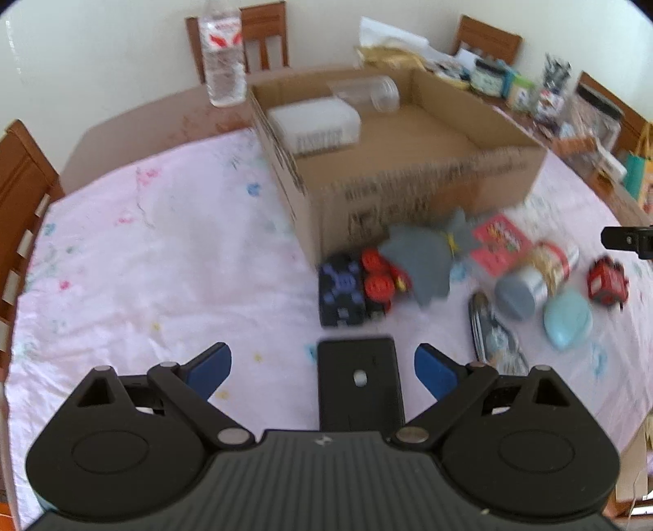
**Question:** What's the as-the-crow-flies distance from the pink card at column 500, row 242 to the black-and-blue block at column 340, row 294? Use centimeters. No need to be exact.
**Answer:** 16 cm

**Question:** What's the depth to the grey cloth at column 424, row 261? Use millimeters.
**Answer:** 190 mm

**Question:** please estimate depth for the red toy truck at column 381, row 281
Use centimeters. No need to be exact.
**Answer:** 19 cm

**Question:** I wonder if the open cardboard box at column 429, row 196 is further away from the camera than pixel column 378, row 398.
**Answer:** yes

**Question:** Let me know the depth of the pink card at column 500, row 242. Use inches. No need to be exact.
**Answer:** 9 in

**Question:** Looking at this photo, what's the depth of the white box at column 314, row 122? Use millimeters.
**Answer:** 274 mm

